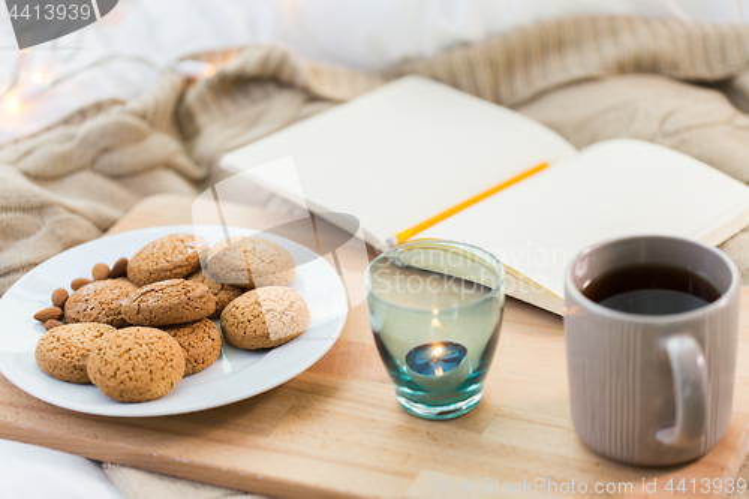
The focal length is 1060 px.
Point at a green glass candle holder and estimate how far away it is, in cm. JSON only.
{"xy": [436, 322], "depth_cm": 56.6}
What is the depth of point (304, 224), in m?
0.82
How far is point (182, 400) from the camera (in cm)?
58.8
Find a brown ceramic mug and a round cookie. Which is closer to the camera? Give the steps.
Brown ceramic mug: at (652, 358), depth ≈ 51.0 cm
Round cookie: at (135, 364), depth ≈ 58.2 cm
Comparison: 51.0 < 58.2
Closer to the camera: brown ceramic mug
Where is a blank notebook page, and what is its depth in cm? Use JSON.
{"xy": [402, 152], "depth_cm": 85.0}
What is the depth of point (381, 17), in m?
1.06
